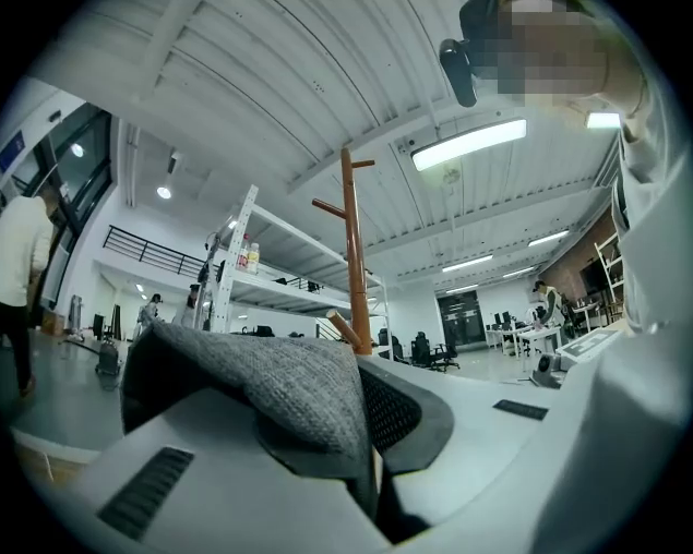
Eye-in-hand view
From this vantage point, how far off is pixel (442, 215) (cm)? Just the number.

247.8

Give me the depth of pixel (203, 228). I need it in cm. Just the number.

319.6

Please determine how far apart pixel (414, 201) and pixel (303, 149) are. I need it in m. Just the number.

1.639

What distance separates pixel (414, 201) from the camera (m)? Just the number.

2.199

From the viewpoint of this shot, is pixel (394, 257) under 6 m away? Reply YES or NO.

YES

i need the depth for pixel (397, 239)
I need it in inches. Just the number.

119.8

